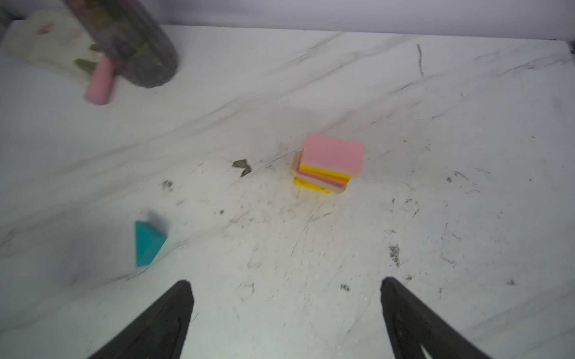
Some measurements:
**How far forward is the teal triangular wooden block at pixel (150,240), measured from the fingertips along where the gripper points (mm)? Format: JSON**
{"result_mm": 144}

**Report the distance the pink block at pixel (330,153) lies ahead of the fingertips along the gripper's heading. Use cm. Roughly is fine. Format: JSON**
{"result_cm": 13}

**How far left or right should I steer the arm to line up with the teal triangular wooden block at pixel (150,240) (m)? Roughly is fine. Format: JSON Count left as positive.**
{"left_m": 0.18}

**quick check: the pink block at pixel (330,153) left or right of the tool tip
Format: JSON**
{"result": "right"}

